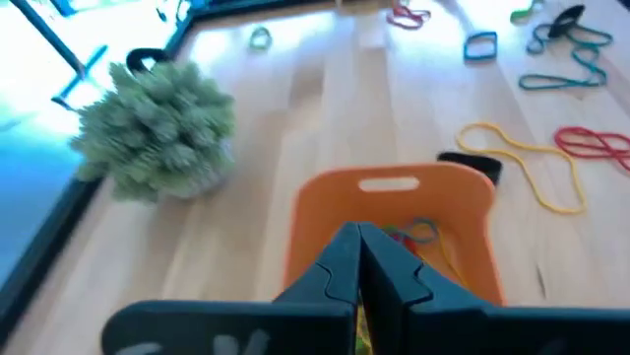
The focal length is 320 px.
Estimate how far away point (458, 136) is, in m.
0.35
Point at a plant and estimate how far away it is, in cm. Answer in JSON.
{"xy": [152, 141], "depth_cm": 27.9}
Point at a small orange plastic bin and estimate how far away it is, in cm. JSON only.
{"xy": [451, 196], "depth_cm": 25.4}
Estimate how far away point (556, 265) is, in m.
0.25
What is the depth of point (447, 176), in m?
0.24
